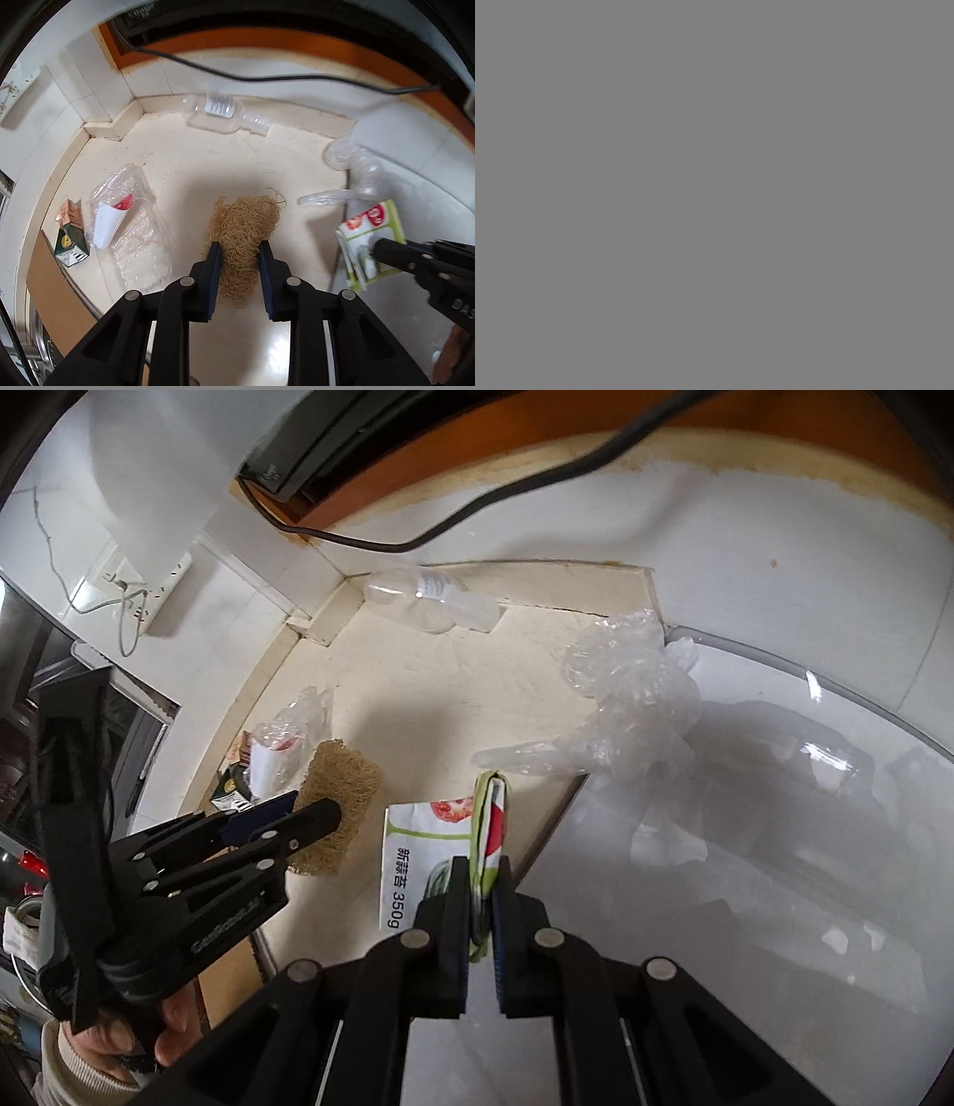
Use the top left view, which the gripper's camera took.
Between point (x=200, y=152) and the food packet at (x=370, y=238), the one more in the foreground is the food packet at (x=370, y=238).
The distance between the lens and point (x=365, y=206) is 7.2 inches.
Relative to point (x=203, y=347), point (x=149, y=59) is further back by 2.5 inches.
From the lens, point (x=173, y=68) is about 8.4 inches away.
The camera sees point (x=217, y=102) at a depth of 9.9 inches.
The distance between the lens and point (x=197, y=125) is 10.9 inches.
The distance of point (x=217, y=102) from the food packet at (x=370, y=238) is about 10.4 inches.
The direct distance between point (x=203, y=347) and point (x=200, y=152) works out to 9.6 inches.
